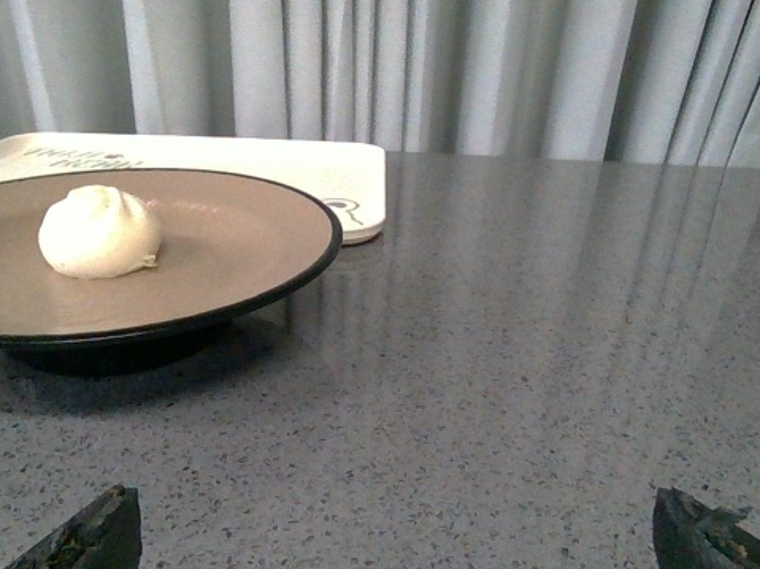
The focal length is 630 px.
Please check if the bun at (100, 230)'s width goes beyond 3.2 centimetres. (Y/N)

Y

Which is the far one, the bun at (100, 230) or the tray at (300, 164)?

The tray

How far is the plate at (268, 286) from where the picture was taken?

24.3 centimetres

